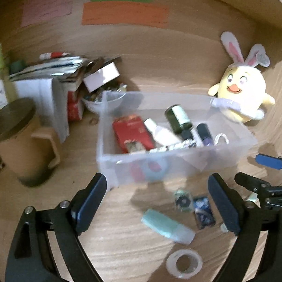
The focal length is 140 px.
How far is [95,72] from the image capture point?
0.856 feet

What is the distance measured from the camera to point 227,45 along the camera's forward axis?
291 millimetres

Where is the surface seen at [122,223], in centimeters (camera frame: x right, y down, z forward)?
(-2.8, 10.8, 16.4)

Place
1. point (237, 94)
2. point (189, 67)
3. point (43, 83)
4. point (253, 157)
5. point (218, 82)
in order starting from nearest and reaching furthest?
point (43, 83) < point (253, 157) < point (237, 94) < point (189, 67) < point (218, 82)

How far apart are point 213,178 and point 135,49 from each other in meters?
0.34

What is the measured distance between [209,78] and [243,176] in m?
0.36

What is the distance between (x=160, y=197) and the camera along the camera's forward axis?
196mm

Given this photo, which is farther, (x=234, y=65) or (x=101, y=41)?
(x=234, y=65)

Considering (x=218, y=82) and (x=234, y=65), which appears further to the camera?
(x=218, y=82)

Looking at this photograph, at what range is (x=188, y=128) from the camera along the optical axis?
26.8 centimetres

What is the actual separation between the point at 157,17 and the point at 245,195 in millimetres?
431

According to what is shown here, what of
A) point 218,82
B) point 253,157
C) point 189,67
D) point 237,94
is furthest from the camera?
point 218,82

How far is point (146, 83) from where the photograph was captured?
37.4 cm

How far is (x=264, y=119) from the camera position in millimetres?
321

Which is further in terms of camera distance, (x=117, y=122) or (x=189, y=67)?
(x=189, y=67)

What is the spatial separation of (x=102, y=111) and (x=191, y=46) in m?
0.31

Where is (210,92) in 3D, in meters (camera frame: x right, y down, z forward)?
(0.224, -0.159, 0.407)

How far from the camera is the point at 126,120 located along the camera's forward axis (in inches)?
10.56

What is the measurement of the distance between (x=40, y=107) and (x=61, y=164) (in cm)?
10.3

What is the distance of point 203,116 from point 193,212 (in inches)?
9.79

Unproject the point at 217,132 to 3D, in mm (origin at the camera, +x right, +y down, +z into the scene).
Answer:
(180, -18, 303)

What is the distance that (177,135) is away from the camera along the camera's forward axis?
28.3cm

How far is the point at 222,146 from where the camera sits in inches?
6.95
